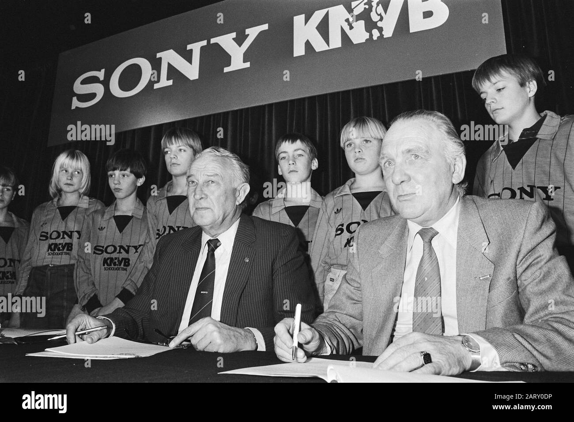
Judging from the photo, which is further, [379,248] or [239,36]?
[239,36]

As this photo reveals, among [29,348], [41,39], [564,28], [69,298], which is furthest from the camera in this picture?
[41,39]

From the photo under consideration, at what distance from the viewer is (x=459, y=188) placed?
74.4 inches

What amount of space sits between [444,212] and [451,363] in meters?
0.76

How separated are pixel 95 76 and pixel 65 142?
750 mm

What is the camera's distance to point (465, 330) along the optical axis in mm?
1523

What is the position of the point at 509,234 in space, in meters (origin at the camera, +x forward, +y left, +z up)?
(1.55, -0.71, -0.07)

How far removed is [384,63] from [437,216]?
2194mm

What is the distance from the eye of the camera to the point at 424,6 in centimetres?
354

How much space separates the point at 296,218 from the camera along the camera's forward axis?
3.53 meters

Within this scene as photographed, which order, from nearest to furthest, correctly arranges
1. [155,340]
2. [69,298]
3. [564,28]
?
[155,340] → [564,28] → [69,298]

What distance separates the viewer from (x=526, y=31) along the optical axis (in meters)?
3.22

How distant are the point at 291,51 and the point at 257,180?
3.63 feet

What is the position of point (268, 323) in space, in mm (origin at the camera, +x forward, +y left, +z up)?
(2193, 82, -504)

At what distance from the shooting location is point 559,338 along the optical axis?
4.12ft

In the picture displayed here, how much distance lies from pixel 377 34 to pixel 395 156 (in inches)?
89.7

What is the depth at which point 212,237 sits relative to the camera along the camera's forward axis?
246 centimetres

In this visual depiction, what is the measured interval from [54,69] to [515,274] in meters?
5.21

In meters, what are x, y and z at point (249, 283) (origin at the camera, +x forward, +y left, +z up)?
(2.20, 0.17, -0.33)

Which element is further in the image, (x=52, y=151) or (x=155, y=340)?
(x=52, y=151)

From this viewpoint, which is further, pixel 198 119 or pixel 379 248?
pixel 198 119

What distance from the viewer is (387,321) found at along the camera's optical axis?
5.46ft

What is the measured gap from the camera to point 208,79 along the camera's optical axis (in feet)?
14.4
